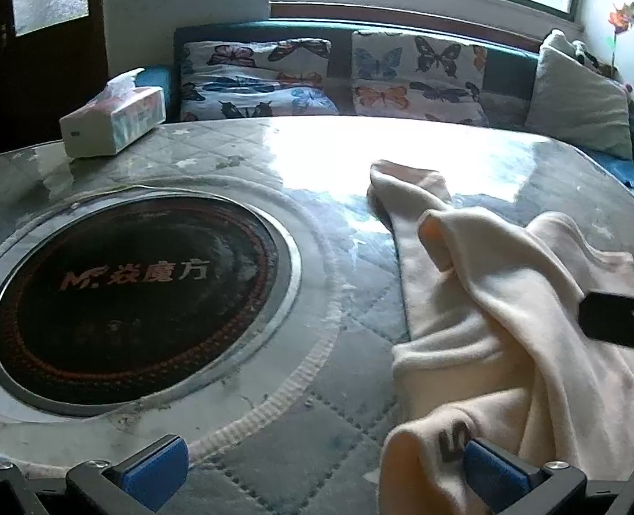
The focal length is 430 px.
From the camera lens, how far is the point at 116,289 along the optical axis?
0.900 ft

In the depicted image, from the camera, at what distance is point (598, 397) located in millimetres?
174

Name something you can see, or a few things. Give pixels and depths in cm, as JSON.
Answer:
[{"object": "round black cooktop", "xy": [139, 299], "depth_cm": 26.7}, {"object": "quilted table", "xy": [266, 484], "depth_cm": 16.6}, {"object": "cream garment", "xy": [491, 299], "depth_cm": 21.2}, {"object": "tissue box", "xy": [112, 120], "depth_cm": 43.9}]

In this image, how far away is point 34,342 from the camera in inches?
9.15

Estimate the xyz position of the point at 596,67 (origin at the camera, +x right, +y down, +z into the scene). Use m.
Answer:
(1.496, -1.131, 1.835)

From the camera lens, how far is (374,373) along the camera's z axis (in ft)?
0.71

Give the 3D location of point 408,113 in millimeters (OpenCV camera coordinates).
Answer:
(376, -618, 1724)

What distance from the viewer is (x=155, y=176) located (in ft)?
1.37

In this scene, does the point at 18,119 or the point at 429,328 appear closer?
the point at 429,328

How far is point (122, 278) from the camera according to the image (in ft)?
0.93

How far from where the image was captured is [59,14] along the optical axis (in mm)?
1831

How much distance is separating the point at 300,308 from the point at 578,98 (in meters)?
2.15

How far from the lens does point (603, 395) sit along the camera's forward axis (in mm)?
179

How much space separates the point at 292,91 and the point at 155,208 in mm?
1405

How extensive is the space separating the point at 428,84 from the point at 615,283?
1.67 meters

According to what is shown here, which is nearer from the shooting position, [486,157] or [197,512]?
[197,512]

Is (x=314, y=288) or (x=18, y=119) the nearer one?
(x=314, y=288)

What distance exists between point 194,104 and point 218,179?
129.4 cm
